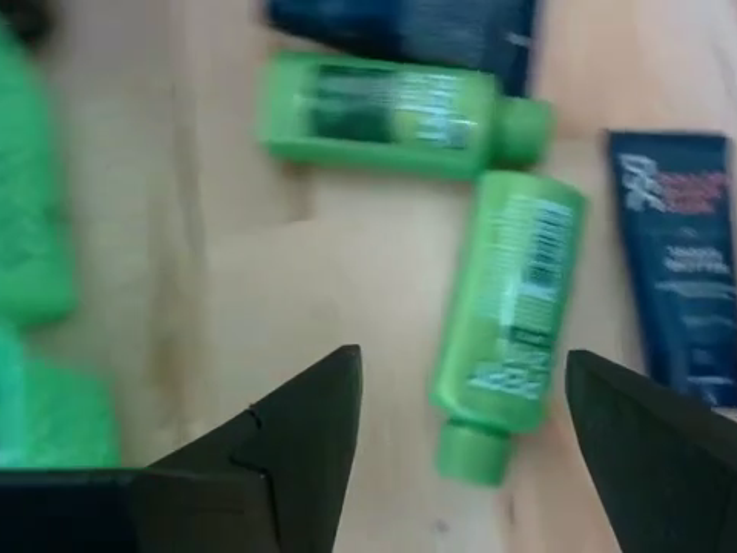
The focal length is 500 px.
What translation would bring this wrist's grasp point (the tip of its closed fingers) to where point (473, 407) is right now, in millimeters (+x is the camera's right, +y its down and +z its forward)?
(10, 20, 39)

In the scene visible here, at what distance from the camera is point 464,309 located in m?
0.154

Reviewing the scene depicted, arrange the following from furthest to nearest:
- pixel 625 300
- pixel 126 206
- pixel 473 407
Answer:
pixel 126 206 > pixel 625 300 > pixel 473 407

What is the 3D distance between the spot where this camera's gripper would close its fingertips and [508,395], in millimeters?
45

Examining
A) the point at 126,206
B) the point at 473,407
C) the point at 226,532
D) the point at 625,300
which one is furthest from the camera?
the point at 126,206

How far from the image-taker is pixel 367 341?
17.7cm

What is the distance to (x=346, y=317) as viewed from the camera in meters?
0.180

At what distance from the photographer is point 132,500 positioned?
3.7 cm

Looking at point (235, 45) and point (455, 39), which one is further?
point (235, 45)

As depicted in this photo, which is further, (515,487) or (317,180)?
(317,180)

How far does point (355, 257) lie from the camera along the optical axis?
0.601 feet

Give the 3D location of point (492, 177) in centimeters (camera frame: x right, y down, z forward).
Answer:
(4.1, -3.3, 16.1)

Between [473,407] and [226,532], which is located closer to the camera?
[226,532]

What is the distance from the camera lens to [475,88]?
0.164 m

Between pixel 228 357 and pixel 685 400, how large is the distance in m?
0.147

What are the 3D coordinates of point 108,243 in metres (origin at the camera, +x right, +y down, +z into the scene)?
(-0.096, -0.012, 0.195)

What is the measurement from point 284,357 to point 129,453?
0.203ft

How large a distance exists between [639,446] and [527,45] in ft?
0.515

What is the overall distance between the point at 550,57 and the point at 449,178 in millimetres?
65

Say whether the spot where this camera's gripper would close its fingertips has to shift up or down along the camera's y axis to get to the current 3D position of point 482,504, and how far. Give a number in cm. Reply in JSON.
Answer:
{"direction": "down", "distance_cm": 5.7}

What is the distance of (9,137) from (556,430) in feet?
0.649

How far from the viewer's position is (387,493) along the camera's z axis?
0.547ft

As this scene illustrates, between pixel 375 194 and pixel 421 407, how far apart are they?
7.9 cm

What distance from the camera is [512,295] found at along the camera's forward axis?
0.149m

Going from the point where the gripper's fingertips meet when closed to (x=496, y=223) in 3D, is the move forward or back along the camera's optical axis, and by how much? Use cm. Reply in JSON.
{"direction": "forward", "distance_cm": 4.8}

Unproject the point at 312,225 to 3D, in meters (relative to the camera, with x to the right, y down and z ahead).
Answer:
(-0.020, -0.019, 0.187)

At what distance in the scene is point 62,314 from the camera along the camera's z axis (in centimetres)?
18.6
